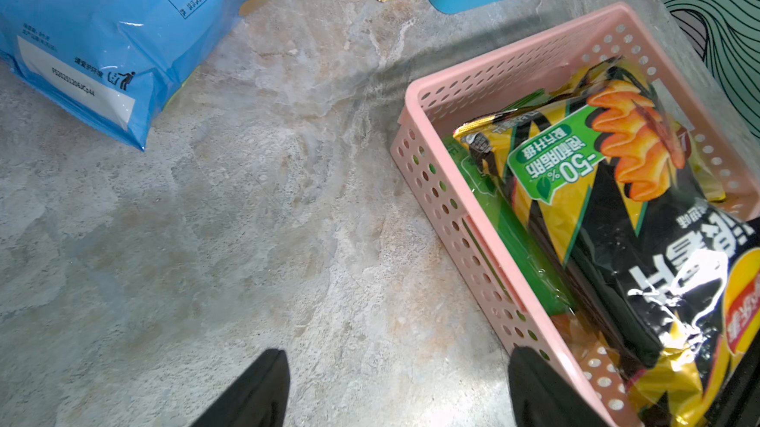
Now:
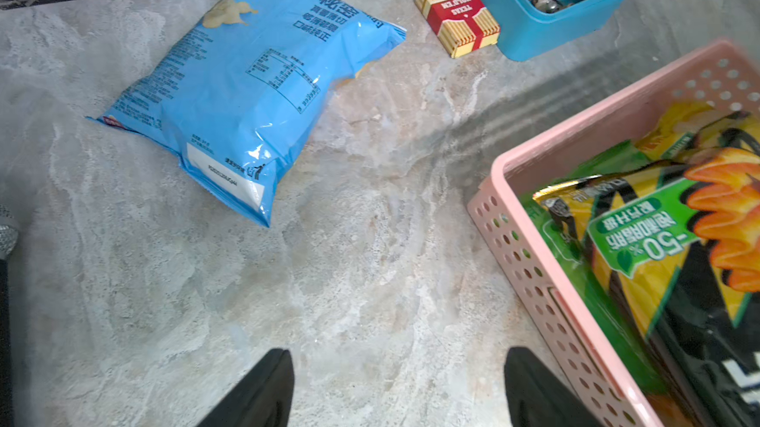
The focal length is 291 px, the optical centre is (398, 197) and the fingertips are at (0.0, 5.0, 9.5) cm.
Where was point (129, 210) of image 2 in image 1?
out of view
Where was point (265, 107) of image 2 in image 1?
[133, 1]
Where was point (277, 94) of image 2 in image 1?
out of view
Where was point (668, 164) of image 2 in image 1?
[571, 96]
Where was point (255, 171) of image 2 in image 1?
[121, 79]
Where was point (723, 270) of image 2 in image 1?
[625, 184]
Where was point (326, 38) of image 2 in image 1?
out of view
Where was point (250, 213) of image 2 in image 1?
[117, 133]
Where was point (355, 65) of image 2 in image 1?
out of view
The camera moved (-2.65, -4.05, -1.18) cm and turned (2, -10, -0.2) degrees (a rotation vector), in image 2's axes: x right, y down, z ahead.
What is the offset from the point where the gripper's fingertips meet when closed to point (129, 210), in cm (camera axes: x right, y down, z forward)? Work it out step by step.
Same point in image 1: out of view, so can't triangulate
Depth by eye ~ 23.6 cm
Right of the camera = (x - centre x) * depth / focal length = (129 - 398) * 23.6 / 291 = -21.8 cm
Down from the camera = (y - centre y) * depth / focal length = (210 - 197) * 23.6 / 291 = 1.1 cm
From the fingertips = (right, down, depth) - fingertips = (-21.8, 1.1, 23.6) - (0.0, 5.0, 9.5) = (-21.8, -3.9, 14.1) cm
If I closed now, would that point be between the fingertips? no
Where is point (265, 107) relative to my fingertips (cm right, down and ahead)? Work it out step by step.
Same point in image 1: (133, 1)
Lens distortion: small
With the camera's turn undone = (133, 1) rotated by (-2, 10, 0.2) degrees = (219, 38)
Shift in y = 38 - 107 = -69 px
Pixels from centre = 38 - 197 = -159 px
Depth = (focal length * move down - pixels from centre * move ahead) / shift = (291 * (-4.05) - (-159) * (-1.18)) / (-69) = (-1178.55 - 187.62) / (-69) = -1366.17 / (-69) = 19.8 cm
Right of the camera ~ -9.1 cm
Down from the camera ~ -5.8 cm
From the fingertips = (right, down, depth) - fingertips = (-9.1, -5.8, 19.8) - (0.0, 5.0, 9.5) = (-9.1, -10.8, 10.3) cm
If I closed now, would that point be between the fingertips? no
